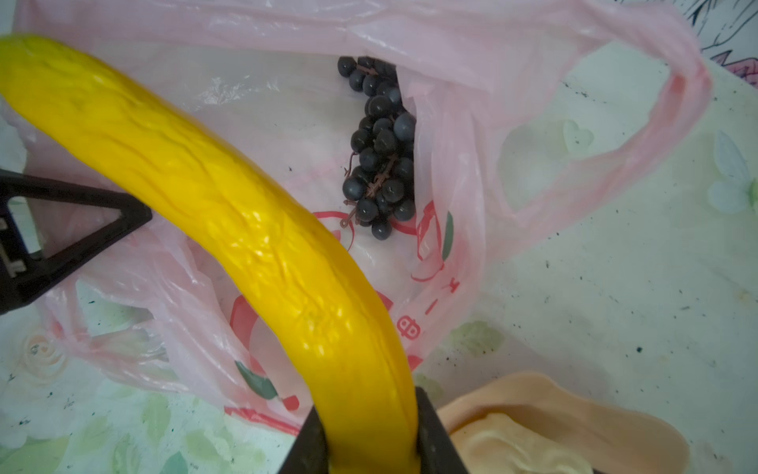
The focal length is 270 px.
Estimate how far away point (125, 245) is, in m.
0.182
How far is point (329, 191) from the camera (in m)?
0.252
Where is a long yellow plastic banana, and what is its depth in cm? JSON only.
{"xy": [288, 264], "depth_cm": 6.5}
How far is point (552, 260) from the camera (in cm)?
25.1
